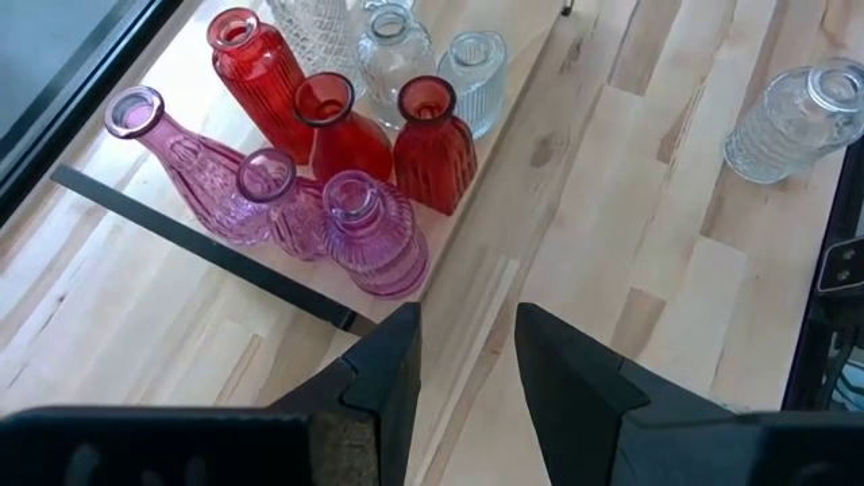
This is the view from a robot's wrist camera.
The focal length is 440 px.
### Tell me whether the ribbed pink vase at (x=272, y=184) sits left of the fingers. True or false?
true

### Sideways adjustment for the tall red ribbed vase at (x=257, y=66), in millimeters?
128 mm to the left, more or less.

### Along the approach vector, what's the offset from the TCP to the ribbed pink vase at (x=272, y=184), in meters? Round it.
It's 0.16 m.

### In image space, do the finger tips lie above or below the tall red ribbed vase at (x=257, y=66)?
The finger tips appear below the tall red ribbed vase at (x=257, y=66) in the camera image.

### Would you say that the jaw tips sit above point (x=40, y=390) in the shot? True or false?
True.

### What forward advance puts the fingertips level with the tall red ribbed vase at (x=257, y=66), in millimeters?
I'd say 212 mm.

